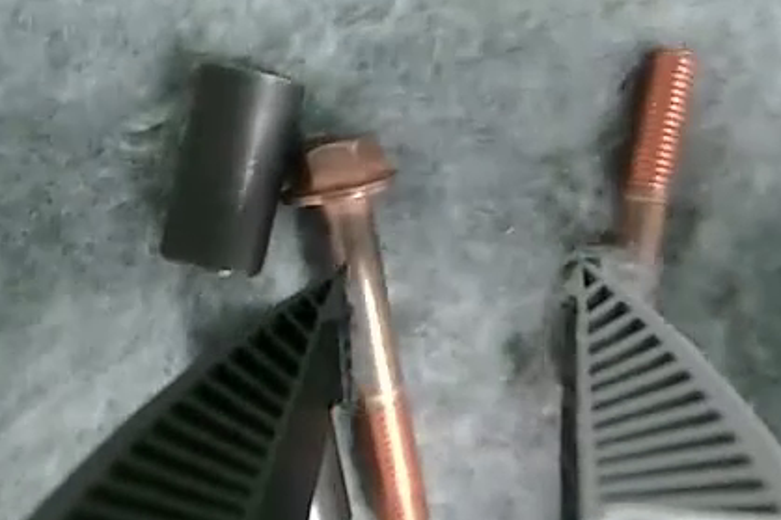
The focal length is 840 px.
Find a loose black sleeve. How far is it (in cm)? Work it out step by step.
Pixel: (230, 166)
Endpoints: (217, 270), (256, 67)
Span in pixels = √((256 − 217)² + (270 − 67)²) = 207 px
Real span ≈ 3.3 cm
Depth = focal length × real span / span in pixels = 840 × 3.3 / 207 = 13.4 cm
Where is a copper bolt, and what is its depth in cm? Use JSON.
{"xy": [366, 345], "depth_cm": 14.5}
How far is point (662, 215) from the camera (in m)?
0.15
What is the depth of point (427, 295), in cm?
15.3
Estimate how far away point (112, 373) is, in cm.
14.6
